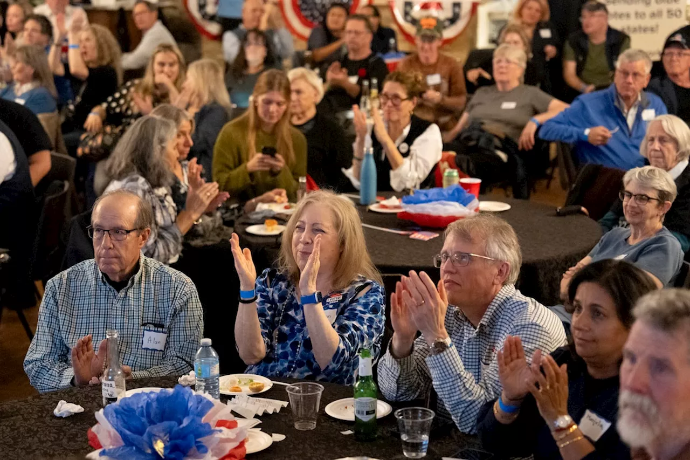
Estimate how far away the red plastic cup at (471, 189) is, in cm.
455.1
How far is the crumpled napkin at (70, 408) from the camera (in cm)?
219.5
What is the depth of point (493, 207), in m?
4.719
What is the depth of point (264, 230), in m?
4.227
